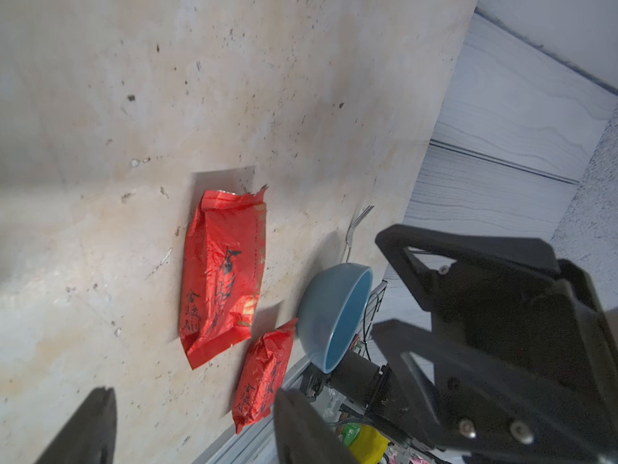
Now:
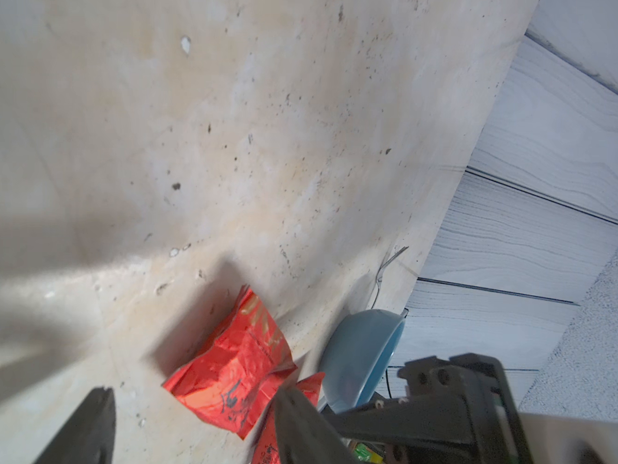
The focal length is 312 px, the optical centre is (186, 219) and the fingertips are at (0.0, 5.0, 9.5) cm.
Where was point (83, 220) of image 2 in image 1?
[48, 113]
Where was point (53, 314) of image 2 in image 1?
[25, 199]
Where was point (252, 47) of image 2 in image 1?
out of view
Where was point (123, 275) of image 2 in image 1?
[88, 174]
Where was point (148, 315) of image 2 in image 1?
[115, 220]
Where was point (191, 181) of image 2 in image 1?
[145, 96]
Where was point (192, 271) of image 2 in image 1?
[154, 186]
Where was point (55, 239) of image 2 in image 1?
[24, 126]
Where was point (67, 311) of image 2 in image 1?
[37, 198]
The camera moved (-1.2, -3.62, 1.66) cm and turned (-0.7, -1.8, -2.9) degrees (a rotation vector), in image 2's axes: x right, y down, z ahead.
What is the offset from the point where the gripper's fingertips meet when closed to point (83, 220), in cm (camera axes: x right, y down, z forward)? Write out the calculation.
In image 1: (48, 113)
Lens distortion: small
Corrected for the turn = (48, 113) rotated by (0.7, 1.8, 2.9) degrees = (65, 104)
Parallax in y = 104 - 220 = -116 px
Pixels from centre = 104 - 219 = -115 px
Depth = (focal length * move down - pixels from centre * move ahead) / parallax = (312 * (-3.62) - (-115) * 1.66) / (-116) = (-1129.44 - (-190.9)) / (-116) = -938.54 / (-116) = 8.1 cm
Right of the camera = (x - centre x) * depth / focal length = (83 - 186) * 8.1 / 312 = -2.7 cm
Down from the camera = (y - centre y) * depth / focal length = (220 - 219) * 8.1 / 312 = 0.0 cm
Offset = (right, down, depth) - fingertips = (-2.7, 0.0, 8.1) - (0.0, 5.0, 9.5) = (-2.7, -5.0, -1.4) cm
Is that point where the fingertips would close? no
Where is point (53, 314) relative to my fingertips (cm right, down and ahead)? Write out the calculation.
In image 1: (25, 199)
Lens distortion: small
Corrected for the turn = (25, 199) rotated by (0.7, 1.8, 2.9) degrees = (38, 188)
Parallax in y = 188 - 314 = -126 px
Pixels from centre = 188 - 219 = -31 px
Depth = (focal length * move down - pixels from centre * move ahead) / parallax = (312 * (-3.62) - (-31) * 1.66) / (-126) = (-1129.44 - (-51.46)) / (-126) = -1077.98 / (-126) = 8.6 cm
Right of the camera: about -3.6 cm
Down from the camera: about 2.4 cm
Offset = (right, down, depth) - fingertips = (-3.6, 2.4, 8.6) - (0.0, 5.0, 9.5) = (-3.6, -2.6, -0.9) cm
Is that point where the fingertips would close? no
